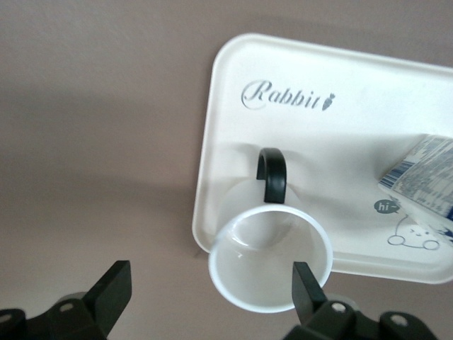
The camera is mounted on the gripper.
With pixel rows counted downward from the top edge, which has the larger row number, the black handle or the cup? the cup
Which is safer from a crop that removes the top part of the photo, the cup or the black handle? the cup
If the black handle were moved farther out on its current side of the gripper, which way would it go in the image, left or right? right
